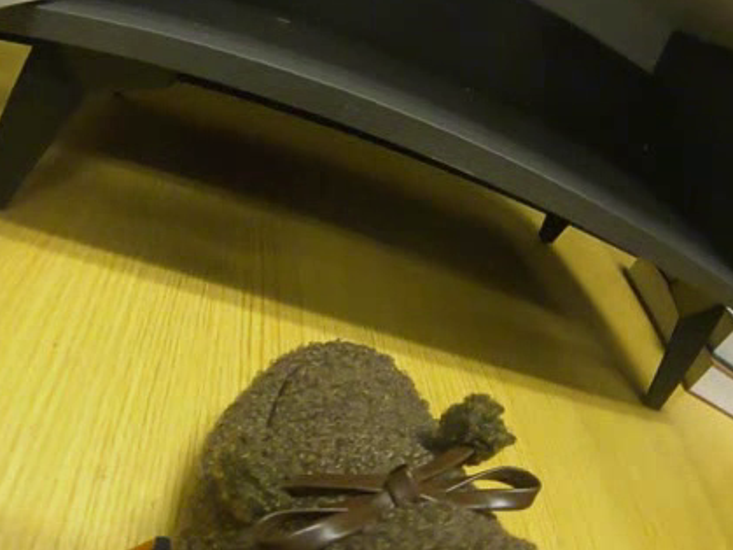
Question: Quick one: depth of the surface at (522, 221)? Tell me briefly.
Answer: The surface at (522, 221) sits about 64.5 cm away.

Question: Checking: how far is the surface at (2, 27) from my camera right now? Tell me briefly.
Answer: Estimated at 18.2 cm.

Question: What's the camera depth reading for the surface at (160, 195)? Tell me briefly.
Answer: Close to 33.9 cm.

